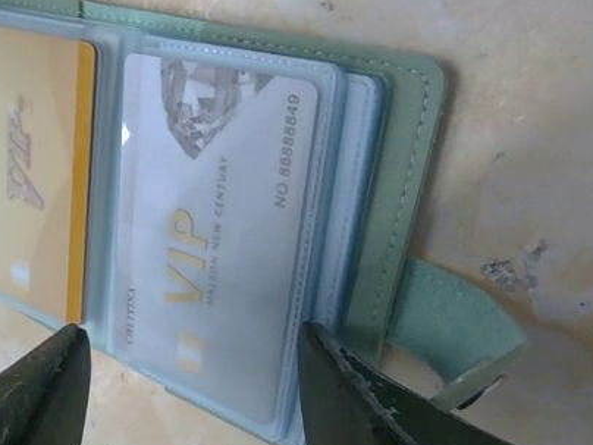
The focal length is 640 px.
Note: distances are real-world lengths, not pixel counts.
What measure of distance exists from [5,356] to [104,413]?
5.3 cm

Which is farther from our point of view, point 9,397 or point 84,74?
point 84,74

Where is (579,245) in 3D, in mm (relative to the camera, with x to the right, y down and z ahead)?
(53, 5, 129)

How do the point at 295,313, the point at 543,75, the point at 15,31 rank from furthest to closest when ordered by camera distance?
1. the point at 15,31
2. the point at 295,313
3. the point at 543,75

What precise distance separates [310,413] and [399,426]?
0.155ft

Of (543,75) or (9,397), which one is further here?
(543,75)

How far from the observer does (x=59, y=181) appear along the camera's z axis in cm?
17.9

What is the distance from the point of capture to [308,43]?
0.144 metres

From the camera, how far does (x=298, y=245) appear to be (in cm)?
14.3

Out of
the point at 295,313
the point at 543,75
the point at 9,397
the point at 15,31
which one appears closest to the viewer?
the point at 9,397

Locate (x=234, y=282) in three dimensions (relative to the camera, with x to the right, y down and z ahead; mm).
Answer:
(-16, 15, 154)

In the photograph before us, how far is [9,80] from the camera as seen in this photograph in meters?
0.179

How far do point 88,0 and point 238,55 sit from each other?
0.197 ft

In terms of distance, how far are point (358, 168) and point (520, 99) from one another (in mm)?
33

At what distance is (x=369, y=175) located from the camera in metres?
0.138

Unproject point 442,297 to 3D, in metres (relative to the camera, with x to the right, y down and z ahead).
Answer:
(0.031, 0.016, 0.141)

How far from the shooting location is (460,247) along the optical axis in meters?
0.139

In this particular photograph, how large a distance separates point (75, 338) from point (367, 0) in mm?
93

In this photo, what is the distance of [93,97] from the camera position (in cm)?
16.7

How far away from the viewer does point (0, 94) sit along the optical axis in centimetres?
18.1

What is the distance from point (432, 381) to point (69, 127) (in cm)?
11.6

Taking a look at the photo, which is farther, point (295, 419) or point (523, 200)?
point (295, 419)

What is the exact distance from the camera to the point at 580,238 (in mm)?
129
